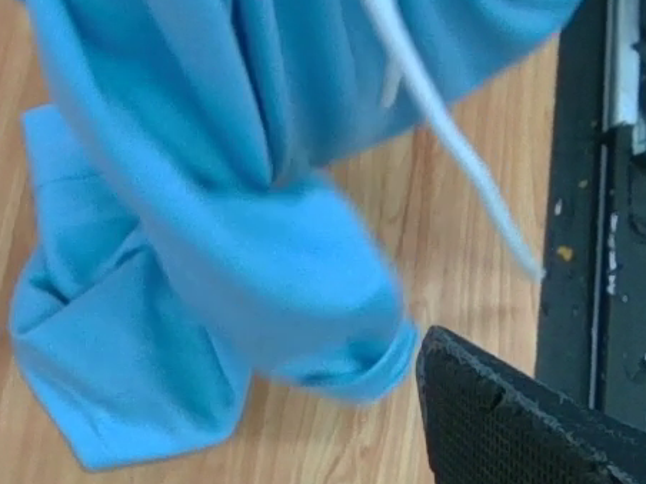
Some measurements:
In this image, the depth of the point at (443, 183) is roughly 19.5 inches.
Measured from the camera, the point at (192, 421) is 17.5 inches away.
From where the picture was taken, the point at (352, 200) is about 19.4 inches away.
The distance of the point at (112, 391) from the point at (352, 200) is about 6.2 inches.
